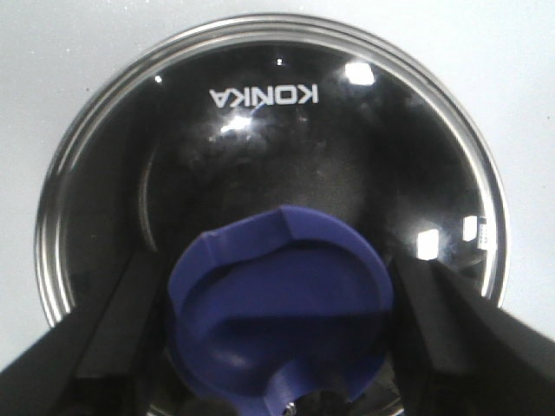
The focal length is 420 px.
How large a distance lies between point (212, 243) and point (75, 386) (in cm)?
3.8

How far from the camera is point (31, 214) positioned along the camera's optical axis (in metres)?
0.240

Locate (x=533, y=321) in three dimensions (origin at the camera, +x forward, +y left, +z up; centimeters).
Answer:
(25.3, -15.1, -7.9)

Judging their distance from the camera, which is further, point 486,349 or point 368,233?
point 368,233

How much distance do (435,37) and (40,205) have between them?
201mm

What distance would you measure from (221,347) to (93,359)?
0.114 ft

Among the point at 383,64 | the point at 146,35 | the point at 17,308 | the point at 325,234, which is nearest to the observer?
the point at 325,234

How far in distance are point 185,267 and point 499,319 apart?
0.065m

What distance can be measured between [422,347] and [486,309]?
14 millimetres

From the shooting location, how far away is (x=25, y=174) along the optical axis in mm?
236

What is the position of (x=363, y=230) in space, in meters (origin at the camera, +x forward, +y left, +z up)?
(0.171, -0.034, -0.017)

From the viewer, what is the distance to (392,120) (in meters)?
0.154

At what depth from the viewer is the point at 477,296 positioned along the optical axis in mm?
87

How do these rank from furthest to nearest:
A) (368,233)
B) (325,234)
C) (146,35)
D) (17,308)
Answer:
(17,308) > (146,35) > (368,233) > (325,234)

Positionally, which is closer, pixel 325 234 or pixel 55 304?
pixel 325 234

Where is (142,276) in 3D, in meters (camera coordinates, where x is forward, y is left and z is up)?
(0.096, 0.030, -0.020)

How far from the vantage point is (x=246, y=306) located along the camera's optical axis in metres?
0.100

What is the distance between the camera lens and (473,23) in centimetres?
22.4

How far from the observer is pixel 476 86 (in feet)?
0.753

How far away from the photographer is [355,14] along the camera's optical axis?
0.729 ft

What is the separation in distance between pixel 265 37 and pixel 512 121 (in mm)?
161

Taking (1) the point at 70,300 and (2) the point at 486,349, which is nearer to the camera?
(2) the point at 486,349

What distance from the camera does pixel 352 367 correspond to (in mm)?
103
